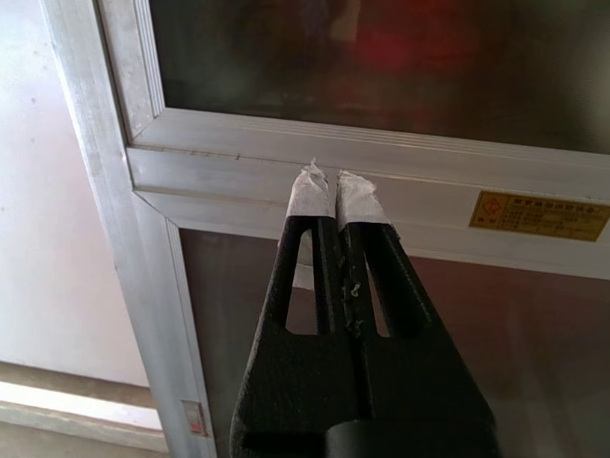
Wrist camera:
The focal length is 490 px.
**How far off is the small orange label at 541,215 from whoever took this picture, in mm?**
348 mm

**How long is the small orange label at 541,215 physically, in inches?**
3.6 in

